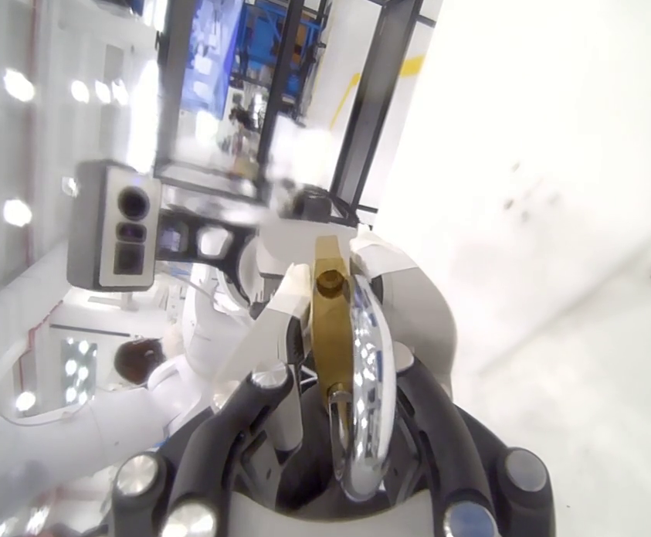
**Question:** How far is the surface at x=79, y=78 located from the surface at x=15, y=153, in cm? Answer in JSON.
**Answer:** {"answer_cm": 126}

**Question:** Checking: how far is the surface at x=267, y=327 from my camera right now, in cm? Answer in JSON.
**Answer:** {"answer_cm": 10}

**Question:** Measure how far the surface at x=17, y=166 and the surface at x=561, y=311 are from each other. [cm] Answer in JSON.
**Answer:** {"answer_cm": 530}

**Question:** Between the surface at x=443, y=62 and the surface at x=632, y=335, how far is it, in cm? Answer in JSON.
**Answer:** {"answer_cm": 41}

**Question:** Which would the camera see as farther away: the surface at x=15, y=153 or the surface at x=632, y=335? Answer in JSON.
**Answer:** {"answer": "surface at x=15, y=153"}

**Question:** Determine the additional camera distance of the surface at x=443, y=62 over the surface at x=561, y=311. [cm] Answer in JSON.
**Answer:** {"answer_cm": 23}

**Question:** Estimate depth: the surface at x=17, y=166. [cm] Answer in JSON.
**Answer:** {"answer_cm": 403}

**Question:** What's the camera depth reading for the surface at x=79, y=78, in cm? Answer in JSON.
**Answer:** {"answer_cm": 452}

